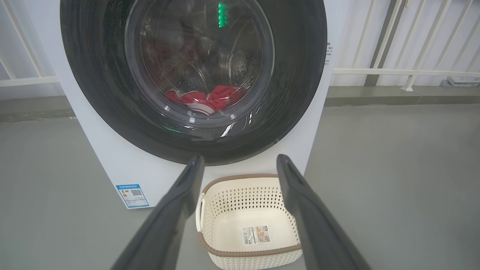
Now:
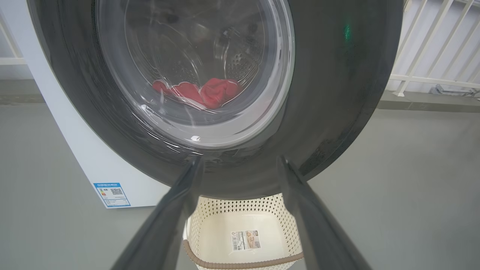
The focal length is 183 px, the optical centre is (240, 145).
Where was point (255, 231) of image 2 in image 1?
[265, 227]
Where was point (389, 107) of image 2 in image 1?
[396, 102]
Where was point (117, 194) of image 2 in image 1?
[137, 194]
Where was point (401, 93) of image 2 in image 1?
[409, 88]
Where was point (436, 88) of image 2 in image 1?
[447, 81]
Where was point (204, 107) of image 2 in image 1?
[211, 111]
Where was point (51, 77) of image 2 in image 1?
[80, 92]
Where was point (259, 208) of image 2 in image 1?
[268, 205]
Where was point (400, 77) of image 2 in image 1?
[407, 72]
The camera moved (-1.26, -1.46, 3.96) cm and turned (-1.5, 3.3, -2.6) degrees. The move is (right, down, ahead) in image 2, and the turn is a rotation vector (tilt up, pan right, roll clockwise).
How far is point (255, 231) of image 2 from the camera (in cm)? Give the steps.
Match in image 1: (265, 227)
Lens distortion: small
Without the rotation = (265, 227) rotated by (1.5, -3.3, 2.6) degrees = (251, 222)
Disparity in y = 222 - 231 = -9 px, too small to triangulate
Estimated depth ≈ 56.2 cm
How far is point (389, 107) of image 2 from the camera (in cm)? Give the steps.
Match in image 1: (396, 102)
Lens distortion: too large to triangulate
Estimated depth ≈ 146.7 cm
